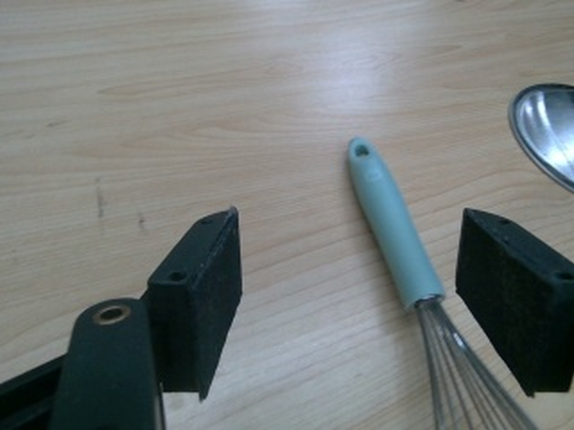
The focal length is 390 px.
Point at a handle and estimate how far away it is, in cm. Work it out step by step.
Position in the image: (391, 223)
Edges: (369, 229), (407, 212)
Apparent span = sqrt((407 - 369)**2 + (229 - 212)**2) = 42 px
Physical span ~ 2.4 cm
Distance = focal length * physical span / apparent span = 390 * 2.4 / 42 = 22.3 cm
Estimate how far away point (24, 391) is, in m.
0.060
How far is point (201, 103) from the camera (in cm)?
28.5
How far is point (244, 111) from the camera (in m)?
0.286
